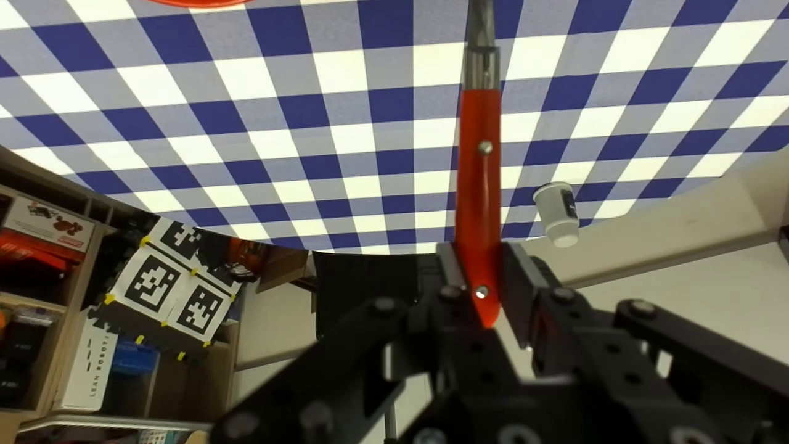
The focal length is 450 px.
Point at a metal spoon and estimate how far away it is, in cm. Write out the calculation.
Location: (479, 155)
Edge pixels: (458, 164), (500, 164)
Span in pixels = 500 − 458 = 42 px
Physical span ≈ 1.4 cm
Distance from the camera = focal length × physical span / span in pixels = 450 × 1.4 / 42 = 15.0 cm
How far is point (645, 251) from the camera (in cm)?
169.9
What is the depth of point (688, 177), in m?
0.542
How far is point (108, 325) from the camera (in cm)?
169.5
